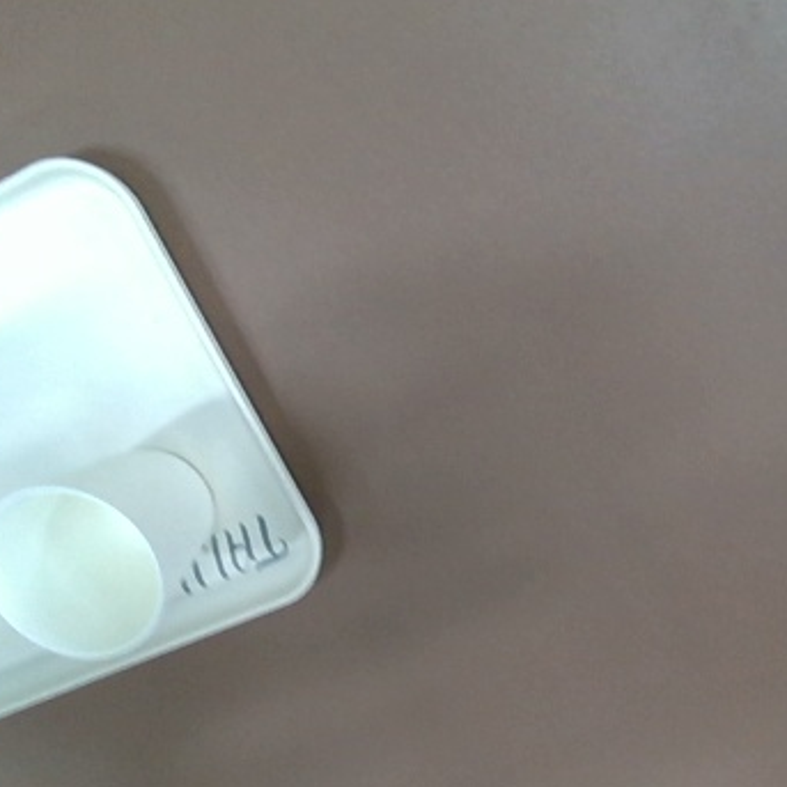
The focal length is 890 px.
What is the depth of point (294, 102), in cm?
36.1
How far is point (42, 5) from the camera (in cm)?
35.5
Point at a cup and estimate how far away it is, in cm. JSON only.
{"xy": [81, 558], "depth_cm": 39.8}
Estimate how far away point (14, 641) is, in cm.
46.3
